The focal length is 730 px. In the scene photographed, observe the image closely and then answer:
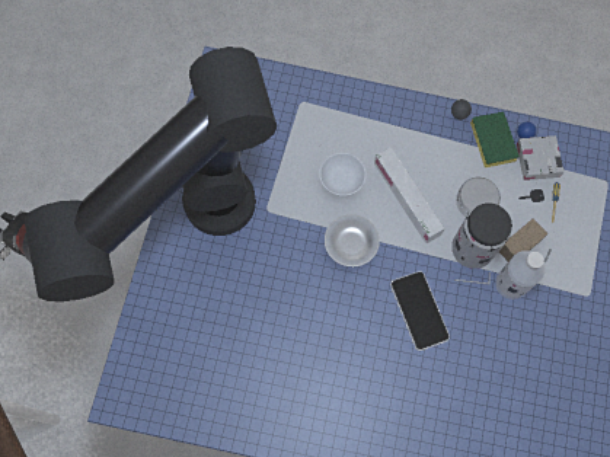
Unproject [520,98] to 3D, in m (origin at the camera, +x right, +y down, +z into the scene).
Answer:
(0.696, -0.421, 2.340)

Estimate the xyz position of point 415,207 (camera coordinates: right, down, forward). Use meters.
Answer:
(0.218, -0.042, 1.429)

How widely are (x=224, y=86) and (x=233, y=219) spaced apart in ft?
1.32

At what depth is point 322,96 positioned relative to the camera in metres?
1.56

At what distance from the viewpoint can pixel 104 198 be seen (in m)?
1.07

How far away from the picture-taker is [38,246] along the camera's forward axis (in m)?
1.06

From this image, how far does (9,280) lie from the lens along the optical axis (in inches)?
84.15

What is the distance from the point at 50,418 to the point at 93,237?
3.443ft

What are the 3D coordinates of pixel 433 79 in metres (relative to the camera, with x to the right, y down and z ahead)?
(0.415, -0.483, 2.362)

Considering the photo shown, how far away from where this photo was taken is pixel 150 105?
2.33 m

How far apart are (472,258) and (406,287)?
139 millimetres

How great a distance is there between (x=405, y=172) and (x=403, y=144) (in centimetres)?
9.3

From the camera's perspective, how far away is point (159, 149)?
107.8 cm

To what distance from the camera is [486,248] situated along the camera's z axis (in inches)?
51.45

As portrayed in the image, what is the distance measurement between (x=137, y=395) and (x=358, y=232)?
521 millimetres

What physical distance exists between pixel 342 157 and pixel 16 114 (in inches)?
50.48

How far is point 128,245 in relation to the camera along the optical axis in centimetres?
217.3

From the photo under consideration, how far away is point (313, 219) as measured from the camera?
1466mm
